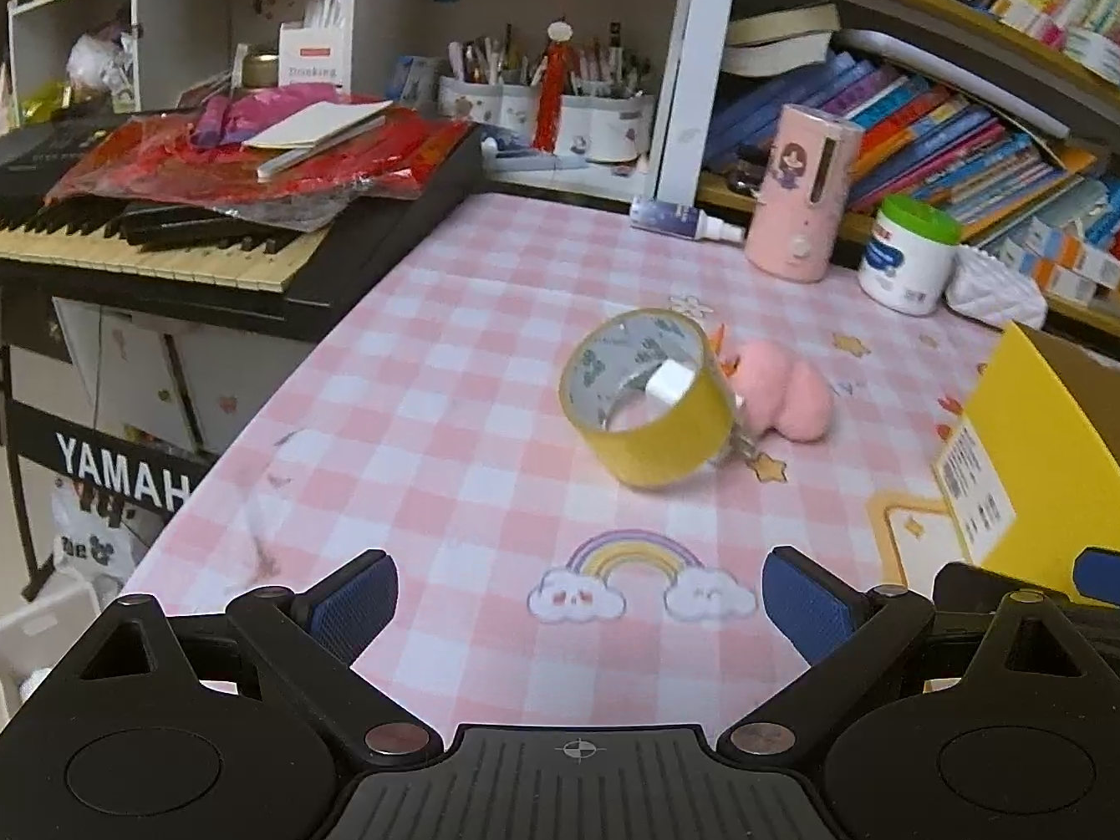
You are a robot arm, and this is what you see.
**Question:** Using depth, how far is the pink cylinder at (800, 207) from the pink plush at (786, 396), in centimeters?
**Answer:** Around 26.2 centimeters.

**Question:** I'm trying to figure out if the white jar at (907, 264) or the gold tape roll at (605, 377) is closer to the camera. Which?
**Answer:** The nearer one is the gold tape roll.

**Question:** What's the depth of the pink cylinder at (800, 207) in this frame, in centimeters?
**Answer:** Close to 53.2 centimeters.

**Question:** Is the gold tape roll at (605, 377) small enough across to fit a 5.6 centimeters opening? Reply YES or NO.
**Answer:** NO.

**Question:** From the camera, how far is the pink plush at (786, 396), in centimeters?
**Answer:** It's about 35.6 centimeters away.

